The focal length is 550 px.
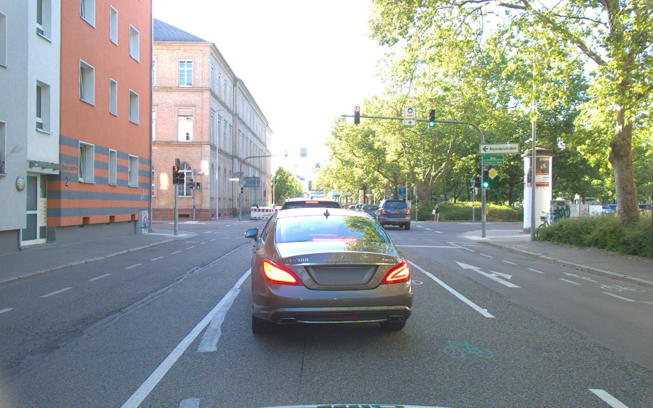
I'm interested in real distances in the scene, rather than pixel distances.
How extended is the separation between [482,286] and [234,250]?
381 inches

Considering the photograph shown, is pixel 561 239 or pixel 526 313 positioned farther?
pixel 561 239

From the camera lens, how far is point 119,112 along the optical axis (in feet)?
75.2

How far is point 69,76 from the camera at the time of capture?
18.4 meters

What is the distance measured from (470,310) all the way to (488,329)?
1.16 metres

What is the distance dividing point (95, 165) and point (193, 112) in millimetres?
24505

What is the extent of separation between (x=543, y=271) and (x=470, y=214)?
116 ft

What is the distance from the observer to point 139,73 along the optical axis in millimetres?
25372

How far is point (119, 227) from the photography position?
23.5 meters

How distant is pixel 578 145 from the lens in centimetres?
1799

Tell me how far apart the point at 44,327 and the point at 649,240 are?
14.5 m

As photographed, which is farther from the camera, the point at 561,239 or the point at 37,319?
the point at 561,239

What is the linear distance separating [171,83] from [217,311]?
129ft

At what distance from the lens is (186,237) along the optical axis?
25665mm

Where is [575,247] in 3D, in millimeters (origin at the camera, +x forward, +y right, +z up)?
(18913, 8411, -1523)

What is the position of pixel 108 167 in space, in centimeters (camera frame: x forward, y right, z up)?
(2175, -884, 124)

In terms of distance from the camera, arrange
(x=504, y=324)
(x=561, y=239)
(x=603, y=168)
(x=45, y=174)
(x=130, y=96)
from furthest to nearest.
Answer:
(x=130, y=96) → (x=603, y=168) → (x=561, y=239) → (x=45, y=174) → (x=504, y=324)

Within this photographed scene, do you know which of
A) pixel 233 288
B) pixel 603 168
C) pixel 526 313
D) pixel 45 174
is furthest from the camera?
pixel 603 168

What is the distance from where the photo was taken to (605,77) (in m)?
16.9

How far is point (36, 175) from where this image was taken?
673 inches

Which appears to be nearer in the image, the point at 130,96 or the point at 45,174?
the point at 45,174

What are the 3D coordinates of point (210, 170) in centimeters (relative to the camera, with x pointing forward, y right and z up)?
(4432, -981, 230)

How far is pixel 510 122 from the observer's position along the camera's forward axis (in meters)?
45.8
